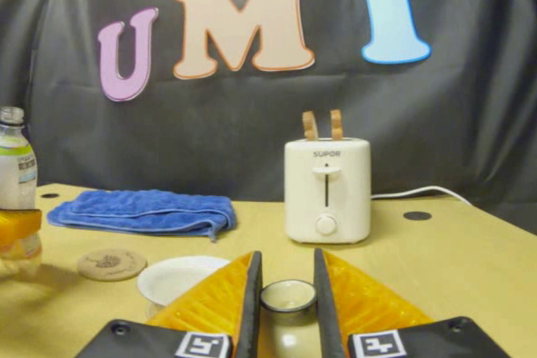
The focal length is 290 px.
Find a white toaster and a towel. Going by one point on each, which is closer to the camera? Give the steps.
White toaster: pixel (328, 163), depth ≈ 40.1 cm
Towel: pixel (146, 213), depth ≈ 45.5 cm
Comparison: 40.1 < 45.5
Answer: white toaster
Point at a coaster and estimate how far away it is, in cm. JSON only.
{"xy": [110, 264], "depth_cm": 28.0}
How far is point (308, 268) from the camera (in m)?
0.335
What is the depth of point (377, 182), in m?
0.682
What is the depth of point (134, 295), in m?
0.227
